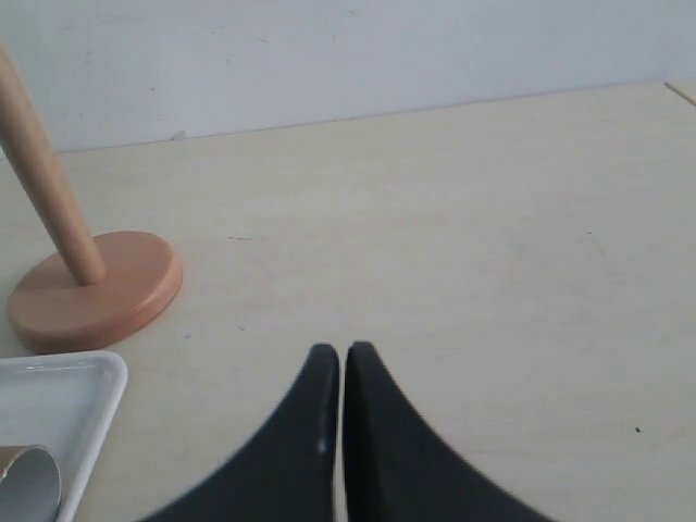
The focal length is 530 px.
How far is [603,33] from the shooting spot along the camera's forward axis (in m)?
0.597

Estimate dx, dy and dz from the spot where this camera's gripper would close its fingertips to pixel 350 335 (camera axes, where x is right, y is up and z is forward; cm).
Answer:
(0.3, -3.4, 24.5)

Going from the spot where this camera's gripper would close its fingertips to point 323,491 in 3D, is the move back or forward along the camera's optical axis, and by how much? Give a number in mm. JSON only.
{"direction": "back", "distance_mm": 55}

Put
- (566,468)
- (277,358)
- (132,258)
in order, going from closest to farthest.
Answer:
1. (566,468)
2. (277,358)
3. (132,258)

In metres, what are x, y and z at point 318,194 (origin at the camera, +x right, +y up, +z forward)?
(-0.028, 0.044, 0.525)

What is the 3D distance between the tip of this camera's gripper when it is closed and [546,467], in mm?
202

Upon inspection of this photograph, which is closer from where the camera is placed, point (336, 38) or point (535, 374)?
point (535, 374)

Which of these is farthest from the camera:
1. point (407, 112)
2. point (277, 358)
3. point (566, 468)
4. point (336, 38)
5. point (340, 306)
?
point (407, 112)

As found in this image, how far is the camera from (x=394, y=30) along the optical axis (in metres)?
0.594

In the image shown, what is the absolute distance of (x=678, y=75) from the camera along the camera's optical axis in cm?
62.8

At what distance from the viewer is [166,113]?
25.62 inches

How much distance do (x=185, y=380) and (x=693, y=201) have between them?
0.412 meters

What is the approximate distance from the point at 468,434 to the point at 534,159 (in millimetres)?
317

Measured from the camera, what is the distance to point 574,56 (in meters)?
0.613

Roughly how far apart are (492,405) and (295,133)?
0.434 metres

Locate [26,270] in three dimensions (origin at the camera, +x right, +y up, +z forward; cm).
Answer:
(-28.4, -2.8, 48.1)

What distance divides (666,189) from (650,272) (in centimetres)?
11.7

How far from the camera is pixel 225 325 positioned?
38.9 centimetres

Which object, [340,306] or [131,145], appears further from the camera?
[131,145]

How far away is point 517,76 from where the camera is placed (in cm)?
62.7

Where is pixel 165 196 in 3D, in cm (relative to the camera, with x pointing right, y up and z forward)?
(-18.9, 4.4, 56.1)

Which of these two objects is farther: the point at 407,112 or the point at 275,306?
the point at 407,112

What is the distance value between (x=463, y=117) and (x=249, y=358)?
397mm

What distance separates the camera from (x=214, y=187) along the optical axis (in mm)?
563

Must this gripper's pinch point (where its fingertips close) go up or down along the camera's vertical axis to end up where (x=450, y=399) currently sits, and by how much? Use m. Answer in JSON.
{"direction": "down", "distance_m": 0.062}

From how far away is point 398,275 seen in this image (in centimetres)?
40.8

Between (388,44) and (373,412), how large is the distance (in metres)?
0.573
